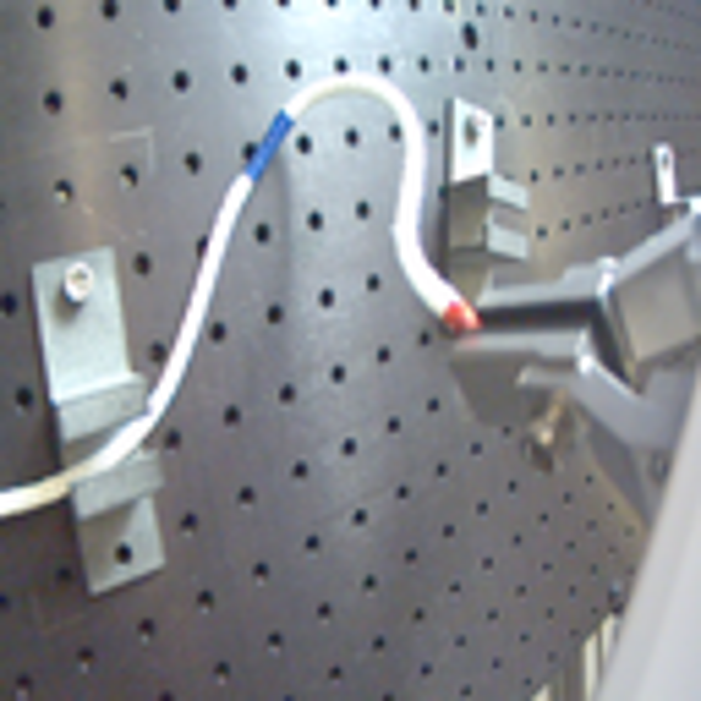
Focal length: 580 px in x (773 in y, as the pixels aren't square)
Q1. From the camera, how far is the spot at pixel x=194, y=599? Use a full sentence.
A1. The camera sees the spot at pixel x=194, y=599 at a depth of 20.5 cm.

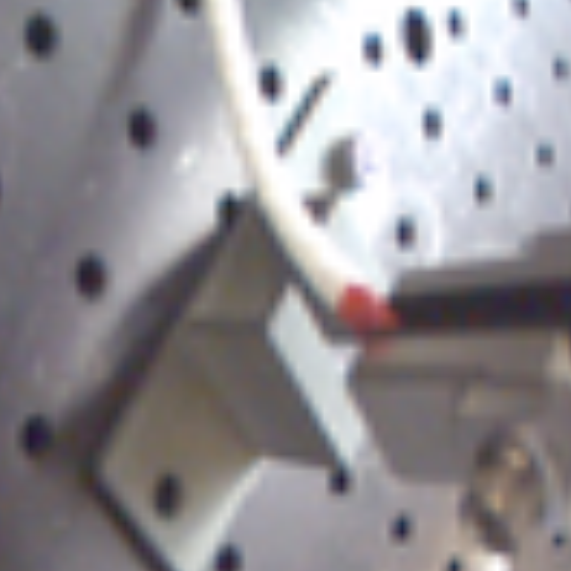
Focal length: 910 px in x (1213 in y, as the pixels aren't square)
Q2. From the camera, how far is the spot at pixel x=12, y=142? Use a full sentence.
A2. The camera sees the spot at pixel x=12, y=142 at a depth of 15.5 cm.

